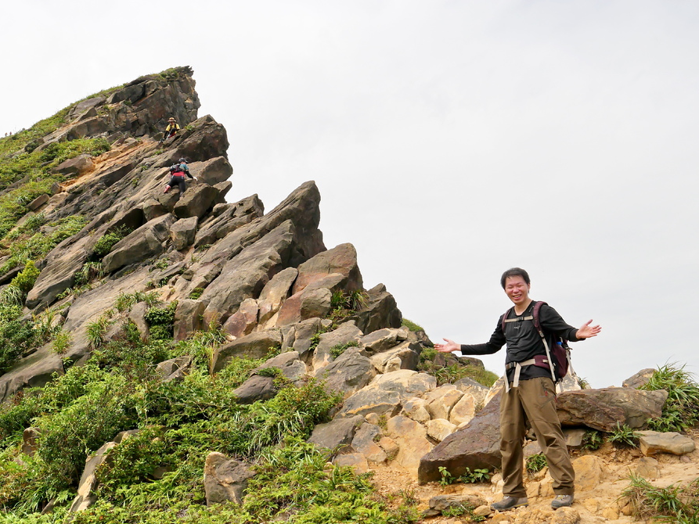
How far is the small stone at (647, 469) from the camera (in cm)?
558.6
